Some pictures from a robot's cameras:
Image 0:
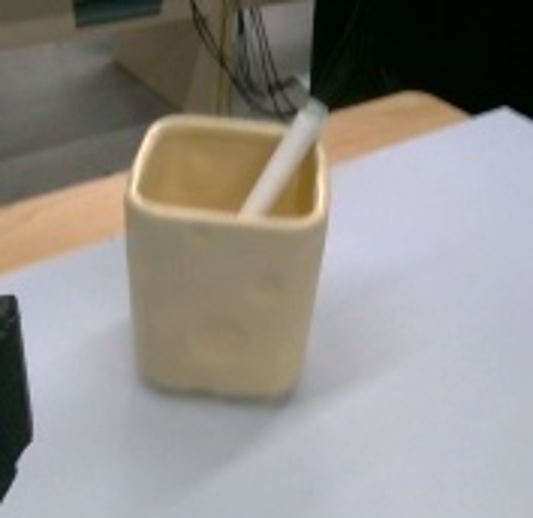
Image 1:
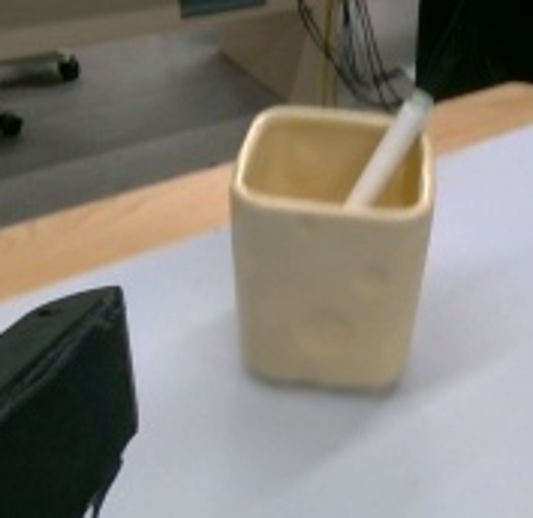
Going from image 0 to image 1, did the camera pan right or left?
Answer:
Left
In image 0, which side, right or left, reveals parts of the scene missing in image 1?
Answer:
Right
